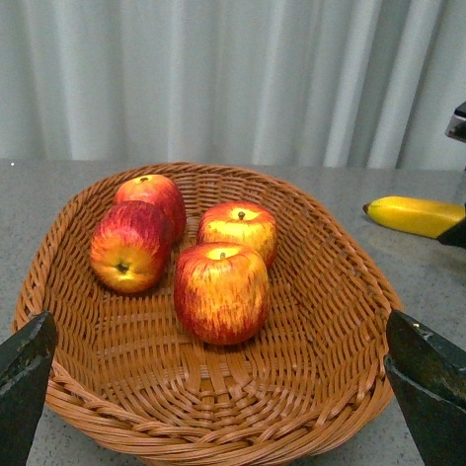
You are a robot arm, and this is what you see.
With the gripper as reference, the apples sit to the right.
By my estimate, the apples are 25.4 cm from the camera.
Measured along the approach axis, the fingertips are short of the apple basket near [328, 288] by 16.0 cm.
The left/right gap between the gripper fingers and the loose banana measures 26.0 cm to the right.
The lateral correction needed for the apple basket is to the right.
The remaining forward travel before the fingers are even with the loose banana is 31.6 cm.
